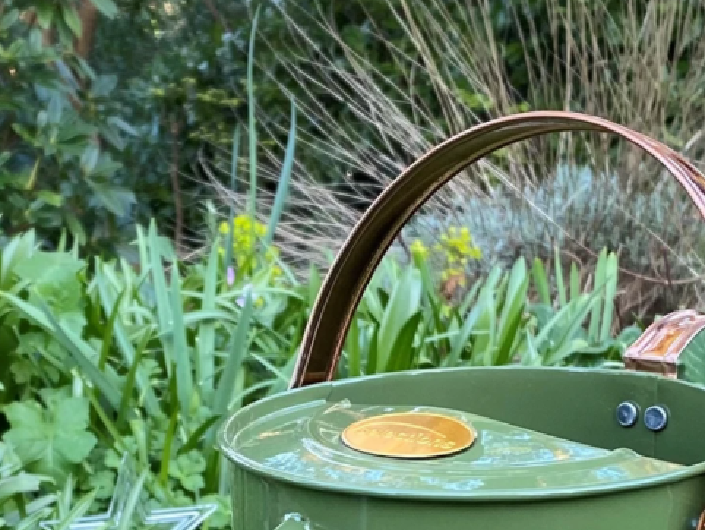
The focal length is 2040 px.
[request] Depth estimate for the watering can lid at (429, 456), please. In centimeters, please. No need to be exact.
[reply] Roughly 83 cm.
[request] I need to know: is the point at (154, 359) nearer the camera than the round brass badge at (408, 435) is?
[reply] no
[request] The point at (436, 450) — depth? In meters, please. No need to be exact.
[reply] Somewhere near 0.84 m.
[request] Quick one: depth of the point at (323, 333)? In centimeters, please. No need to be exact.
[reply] I'd say 98 cm.
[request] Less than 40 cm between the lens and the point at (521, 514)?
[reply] no
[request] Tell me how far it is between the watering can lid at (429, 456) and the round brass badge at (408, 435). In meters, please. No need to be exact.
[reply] 0.02 m
